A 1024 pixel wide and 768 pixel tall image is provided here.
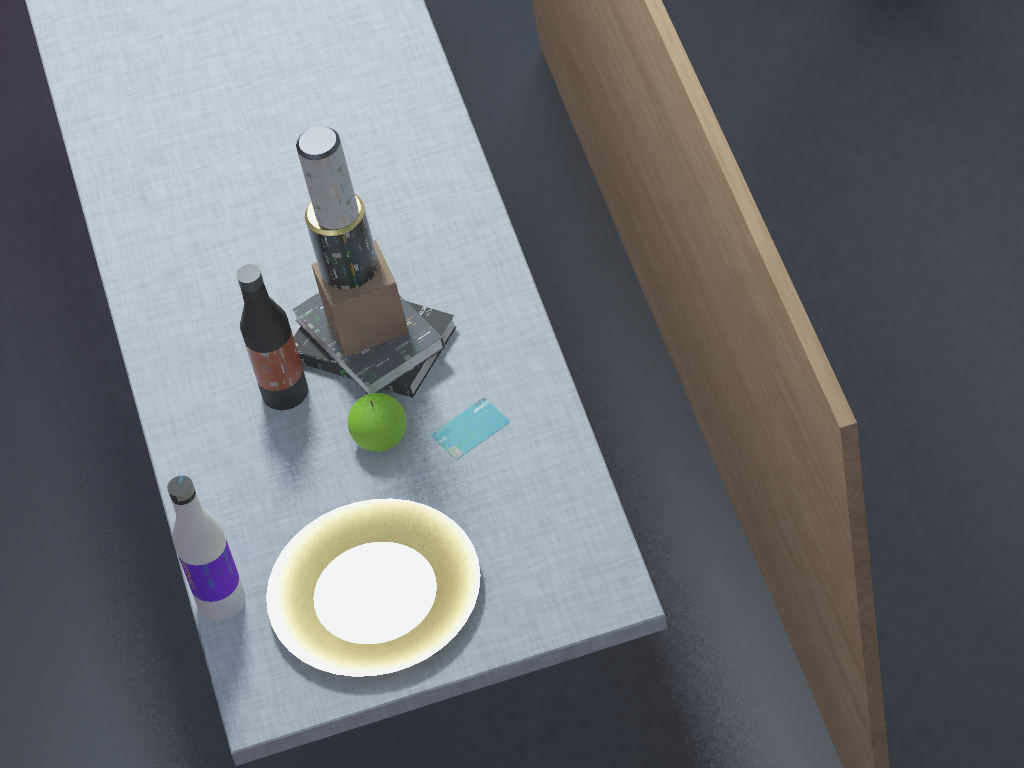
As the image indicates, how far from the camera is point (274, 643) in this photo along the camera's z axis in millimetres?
3914

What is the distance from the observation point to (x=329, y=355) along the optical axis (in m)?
4.152

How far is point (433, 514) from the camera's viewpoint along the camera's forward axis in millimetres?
3980

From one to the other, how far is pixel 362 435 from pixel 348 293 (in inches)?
6.96

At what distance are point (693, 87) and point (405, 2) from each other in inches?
26.56

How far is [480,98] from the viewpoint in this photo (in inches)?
213.05

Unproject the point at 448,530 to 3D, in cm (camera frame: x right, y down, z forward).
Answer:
(-7.7, 17.7, 396.3)

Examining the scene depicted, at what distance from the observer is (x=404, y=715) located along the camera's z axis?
4.669 meters

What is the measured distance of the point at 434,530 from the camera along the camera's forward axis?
3969 mm

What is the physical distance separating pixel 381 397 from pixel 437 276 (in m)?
0.259

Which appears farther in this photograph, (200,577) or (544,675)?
(544,675)

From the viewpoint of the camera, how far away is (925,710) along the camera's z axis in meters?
4.553

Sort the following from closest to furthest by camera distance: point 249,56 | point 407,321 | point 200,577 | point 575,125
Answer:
point 200,577, point 407,321, point 249,56, point 575,125

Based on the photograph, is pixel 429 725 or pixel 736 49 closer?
pixel 429 725

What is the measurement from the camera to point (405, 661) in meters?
3.851

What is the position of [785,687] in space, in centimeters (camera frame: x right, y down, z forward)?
(38.4, 42.6, 460.9)

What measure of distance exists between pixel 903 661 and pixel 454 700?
0.638 metres
